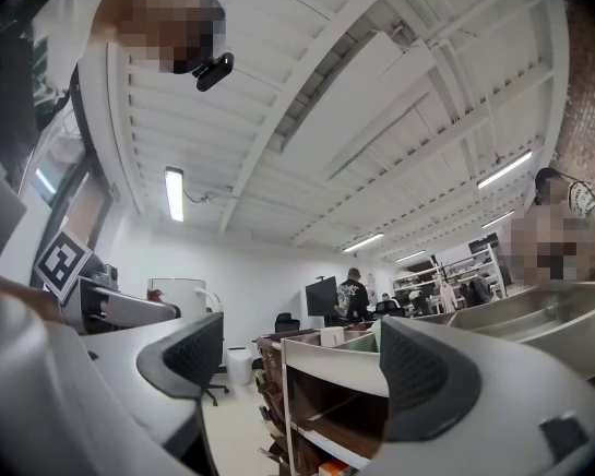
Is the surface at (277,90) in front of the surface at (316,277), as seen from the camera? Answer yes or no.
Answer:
yes
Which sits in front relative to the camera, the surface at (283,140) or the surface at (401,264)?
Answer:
the surface at (283,140)
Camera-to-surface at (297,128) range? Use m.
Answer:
approximately 1.35 metres
